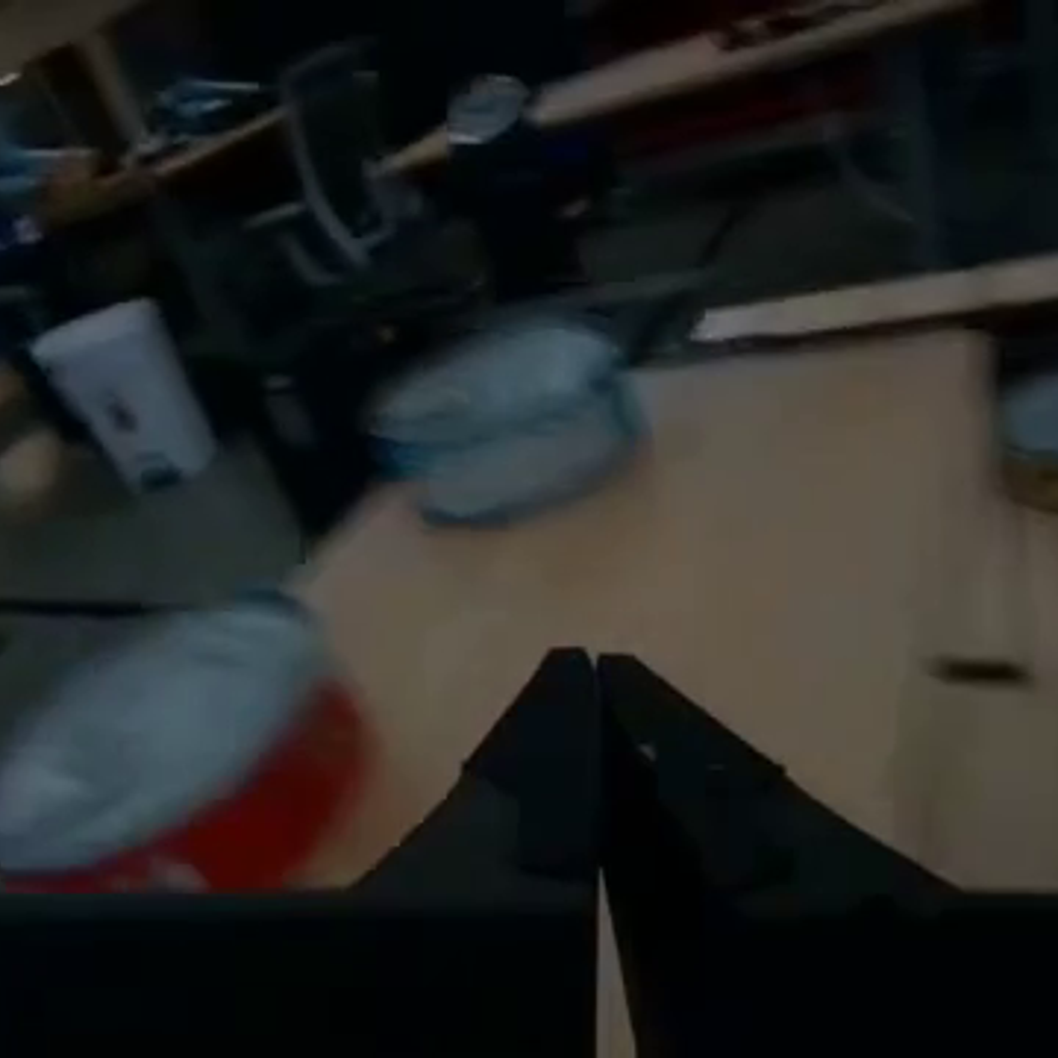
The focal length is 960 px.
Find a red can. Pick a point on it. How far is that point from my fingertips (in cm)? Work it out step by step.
Where the fingertips would meet: at (611, 703), depth ≈ 11.0 cm
Red can: at (174, 777), depth ≈ 19.1 cm
Forward = object depth − fingertip depth = 19.1 − 11.0 = 8.1 cm
Right of the fingertips ≈ -8.0 cm
Down from the fingertips ≈ 2.9 cm
Distance = √(forward² + right² + down²) = √(8.1² + (-8.0)² + 2.9²) = 11.7 cm
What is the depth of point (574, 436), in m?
0.28
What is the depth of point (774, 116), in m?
2.99
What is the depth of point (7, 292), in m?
3.18
